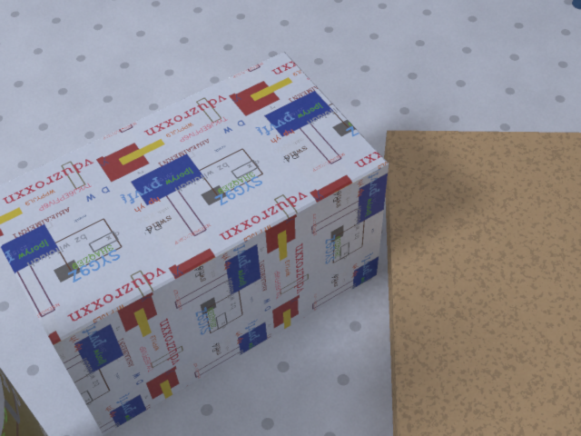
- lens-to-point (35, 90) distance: 43.4 centimeters.
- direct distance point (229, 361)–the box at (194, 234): 7.7 centimeters.
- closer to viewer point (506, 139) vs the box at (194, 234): The box at (194, 234).
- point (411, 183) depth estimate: 36.6 centimeters.
